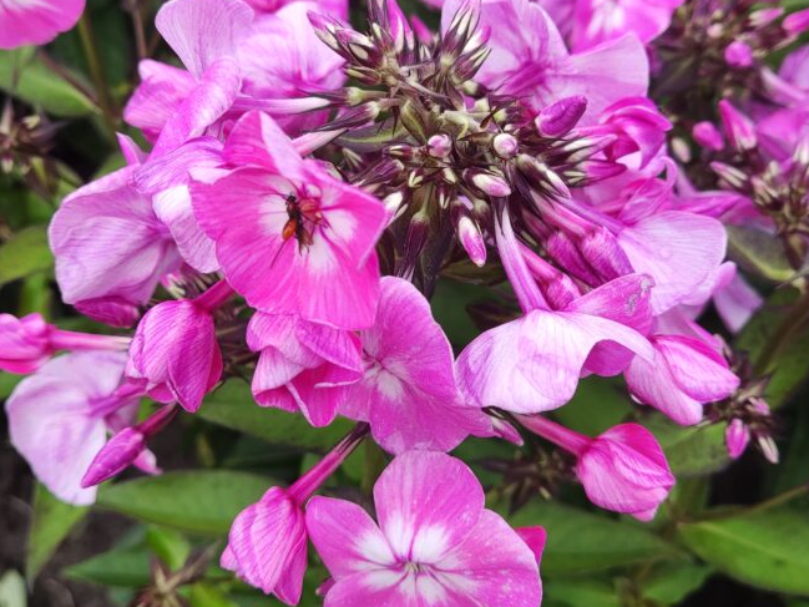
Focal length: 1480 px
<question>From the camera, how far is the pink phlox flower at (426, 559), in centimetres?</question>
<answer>About 16.3 cm.</answer>
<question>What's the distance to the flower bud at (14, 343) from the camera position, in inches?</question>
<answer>About 7.3 in.</answer>
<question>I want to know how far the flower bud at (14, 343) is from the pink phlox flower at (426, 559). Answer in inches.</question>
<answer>About 2.4 in.</answer>
